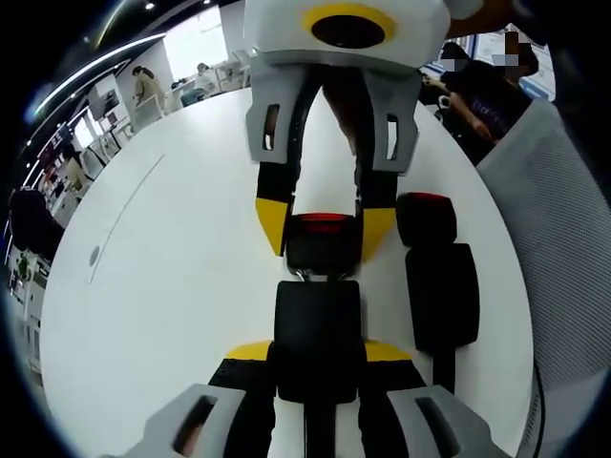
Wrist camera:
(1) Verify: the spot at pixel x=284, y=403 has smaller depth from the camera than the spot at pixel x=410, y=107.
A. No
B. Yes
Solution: A. No
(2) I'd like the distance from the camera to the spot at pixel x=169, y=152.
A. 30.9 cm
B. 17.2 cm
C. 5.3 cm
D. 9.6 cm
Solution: A. 30.9 cm
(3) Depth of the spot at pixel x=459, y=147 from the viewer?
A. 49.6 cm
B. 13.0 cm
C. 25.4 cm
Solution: C. 25.4 cm
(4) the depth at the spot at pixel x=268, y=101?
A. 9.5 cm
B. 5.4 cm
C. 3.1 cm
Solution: A. 9.5 cm
